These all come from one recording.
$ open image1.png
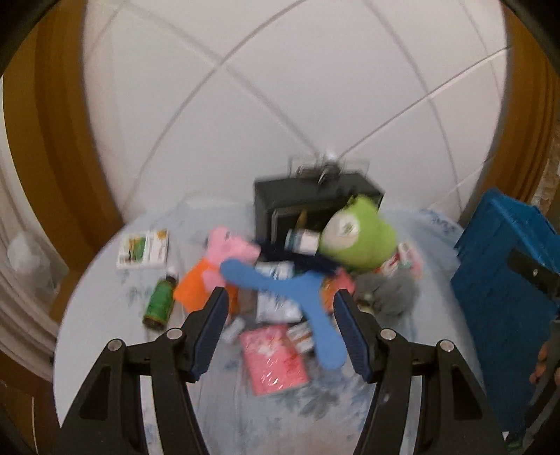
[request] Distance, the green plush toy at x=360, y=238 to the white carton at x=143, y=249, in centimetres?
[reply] ~53.3 cm.
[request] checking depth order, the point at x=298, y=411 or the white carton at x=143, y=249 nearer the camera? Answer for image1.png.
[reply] The point at x=298, y=411.
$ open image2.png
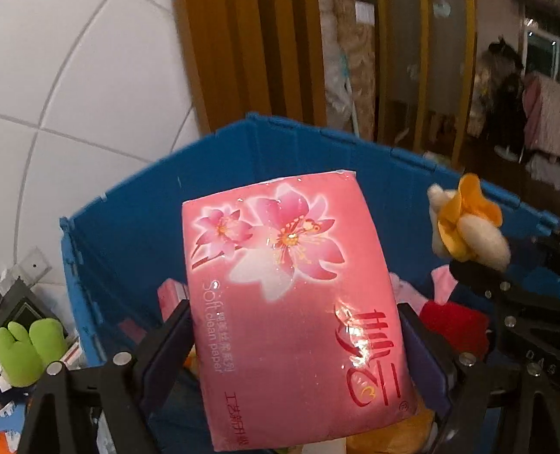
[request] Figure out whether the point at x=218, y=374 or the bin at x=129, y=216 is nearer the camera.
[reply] The point at x=218, y=374.
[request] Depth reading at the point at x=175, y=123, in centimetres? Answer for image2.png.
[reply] ~71.2 cm.
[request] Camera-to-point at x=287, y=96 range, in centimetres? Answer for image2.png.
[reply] ~79.3 cm.
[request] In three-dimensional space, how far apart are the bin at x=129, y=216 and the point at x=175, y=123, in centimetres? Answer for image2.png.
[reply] ~43.4 cm.
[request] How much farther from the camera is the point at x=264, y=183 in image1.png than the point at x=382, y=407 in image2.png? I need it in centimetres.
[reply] 37.4 cm.
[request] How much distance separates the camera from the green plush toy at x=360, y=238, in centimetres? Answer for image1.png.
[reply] ~35.5 cm.
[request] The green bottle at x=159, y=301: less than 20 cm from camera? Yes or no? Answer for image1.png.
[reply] No.
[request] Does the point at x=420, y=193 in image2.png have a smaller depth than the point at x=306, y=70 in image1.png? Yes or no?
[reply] Yes.
